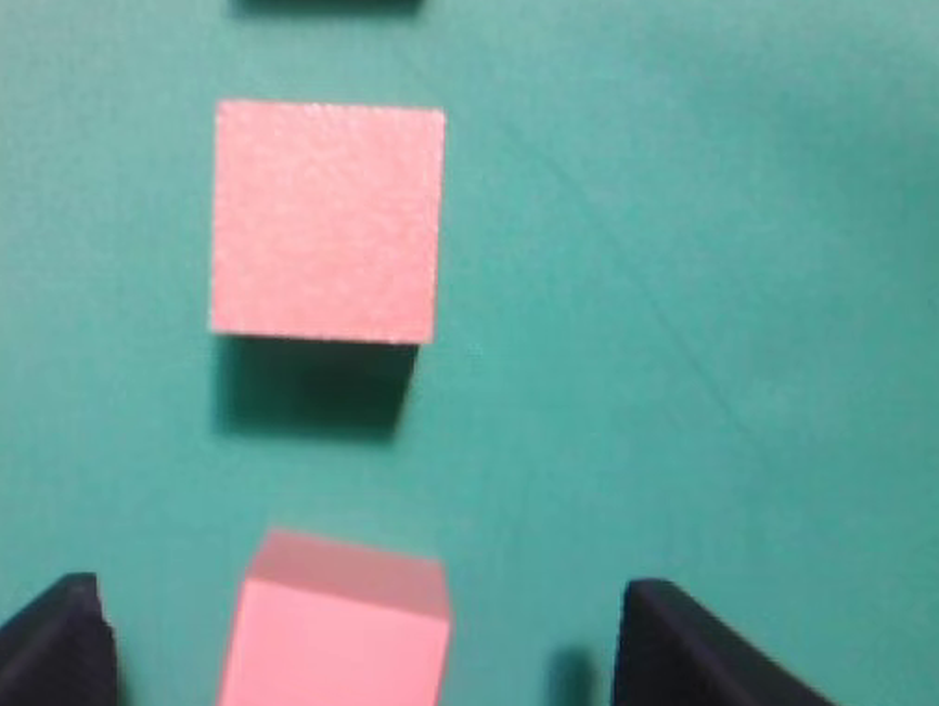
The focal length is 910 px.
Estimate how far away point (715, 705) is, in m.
0.09
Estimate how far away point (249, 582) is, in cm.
12.8
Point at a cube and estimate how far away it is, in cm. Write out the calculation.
Pixel: (340, 634)
Edges: (226, 661), (437, 703)
Size in the image = √((437 - 226)² + (703 - 661)²) = 215 px
Real size ≈ 3.0 cm
Distance = focal length × real size / size in the image = 910 × 3.0 / 215 = 12.7 cm
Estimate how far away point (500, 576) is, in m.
0.15
